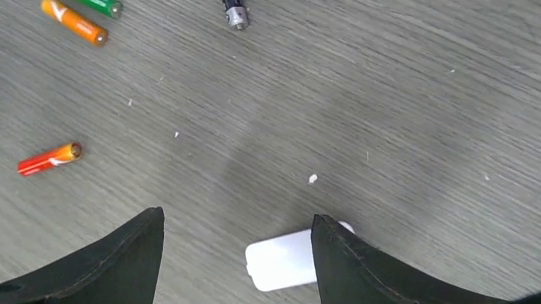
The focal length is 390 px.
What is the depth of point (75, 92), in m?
0.234
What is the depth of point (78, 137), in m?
0.236
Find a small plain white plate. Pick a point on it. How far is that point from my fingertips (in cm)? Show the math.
Where the fingertips would meet: at (236, 220), depth ≈ 14.9 cm
Small plain white plate: at (286, 260), depth ≈ 20.6 cm
Forward = object depth − fingertip depth = 20.6 − 14.9 = 5.7 cm
Right of the fingertips ≈ 2.6 cm
Down from the fingertips ≈ 2.8 cm
Distance = √(forward² + right² + down²) = √(5.7² + 2.6² + 2.8²) = 6.9 cm
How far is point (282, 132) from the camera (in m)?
0.204
